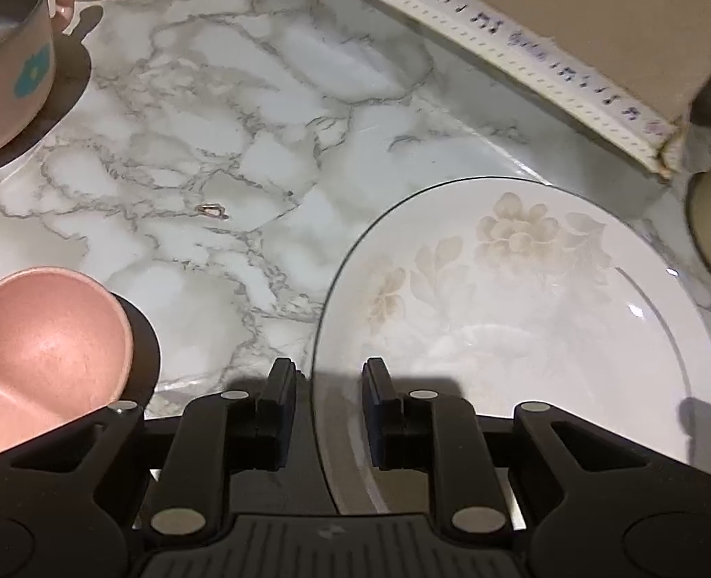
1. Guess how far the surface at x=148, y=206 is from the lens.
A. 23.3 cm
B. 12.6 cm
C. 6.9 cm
A. 23.3 cm
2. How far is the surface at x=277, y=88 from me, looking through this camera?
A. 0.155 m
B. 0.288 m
B. 0.288 m
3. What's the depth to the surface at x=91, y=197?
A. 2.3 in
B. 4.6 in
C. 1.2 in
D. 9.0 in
D. 9.0 in
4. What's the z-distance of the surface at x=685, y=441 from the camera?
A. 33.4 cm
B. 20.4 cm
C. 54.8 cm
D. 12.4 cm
B. 20.4 cm
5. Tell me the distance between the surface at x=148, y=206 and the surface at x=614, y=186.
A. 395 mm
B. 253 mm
B. 253 mm
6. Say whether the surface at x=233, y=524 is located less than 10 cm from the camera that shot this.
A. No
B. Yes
B. Yes
